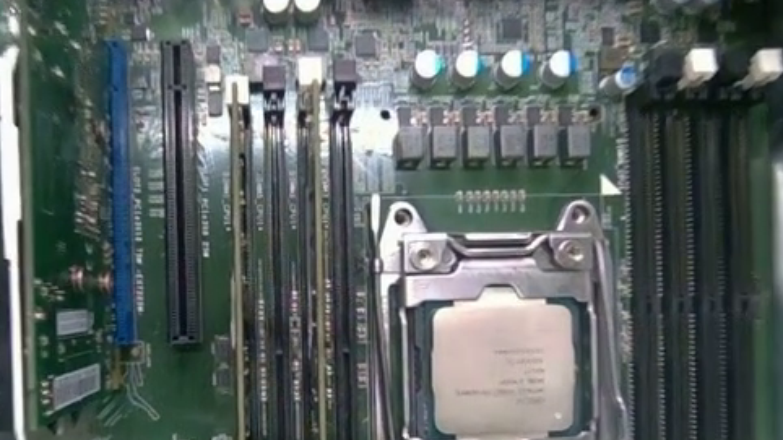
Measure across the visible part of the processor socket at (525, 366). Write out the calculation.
Real span ~ 7.6 cm
Endpoints: (372, 366), (618, 366)
Span in the image = 618 - 372 = 246 px
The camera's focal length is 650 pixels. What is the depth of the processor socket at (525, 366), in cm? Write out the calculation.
Depth = focal length * real span / span in the image = 650 * 7.6 / 246 = 20.1 cm
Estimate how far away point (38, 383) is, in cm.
12.9
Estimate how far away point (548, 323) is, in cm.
19.5
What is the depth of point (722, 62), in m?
0.19
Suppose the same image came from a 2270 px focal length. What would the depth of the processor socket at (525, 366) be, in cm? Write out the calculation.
Depth = focal length * real span / span in the image = 2270 * 7.6 / 246 = 70.1 cm
